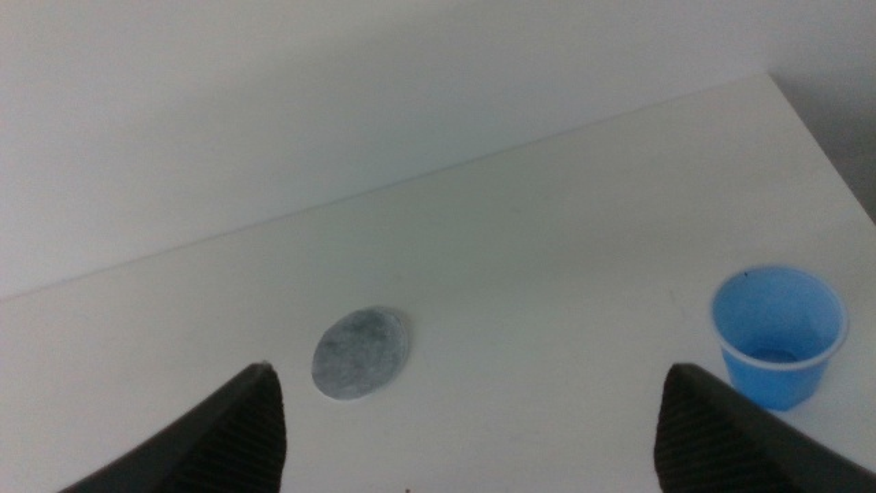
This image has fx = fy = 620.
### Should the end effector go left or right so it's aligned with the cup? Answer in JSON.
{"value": "right"}

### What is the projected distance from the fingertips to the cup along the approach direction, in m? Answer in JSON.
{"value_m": 0.250}

